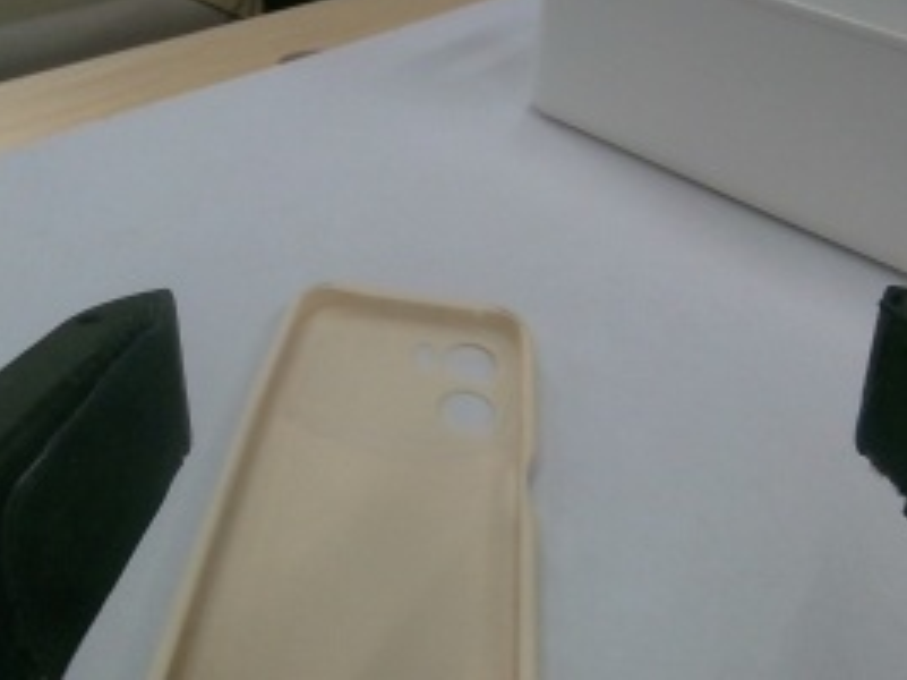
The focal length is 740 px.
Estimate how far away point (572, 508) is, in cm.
20.9
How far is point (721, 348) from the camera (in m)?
0.269
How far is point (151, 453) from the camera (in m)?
0.082
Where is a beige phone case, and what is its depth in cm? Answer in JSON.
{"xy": [361, 566], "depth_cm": 18.6}
